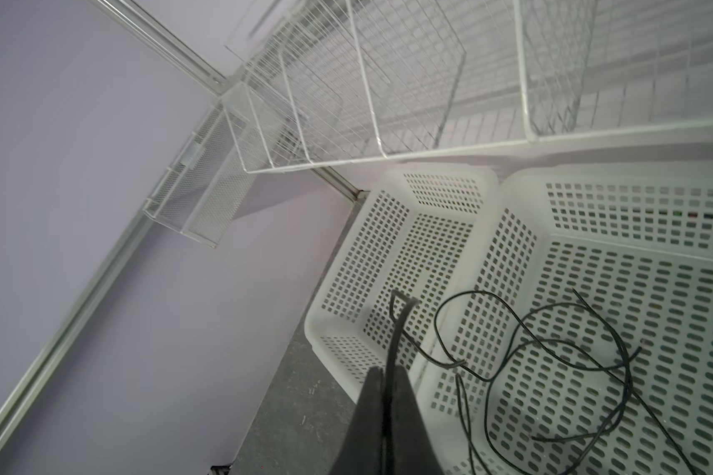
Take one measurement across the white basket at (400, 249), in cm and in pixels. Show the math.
Actual span: about 35.6 cm
Edge pixels: (337, 380), (446, 164)
Span in pixels = sqrt((446 - 337)^2 + (380 - 164)^2) = 242 px
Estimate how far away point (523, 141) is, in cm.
14.2
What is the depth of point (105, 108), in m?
0.502
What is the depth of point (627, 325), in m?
0.308
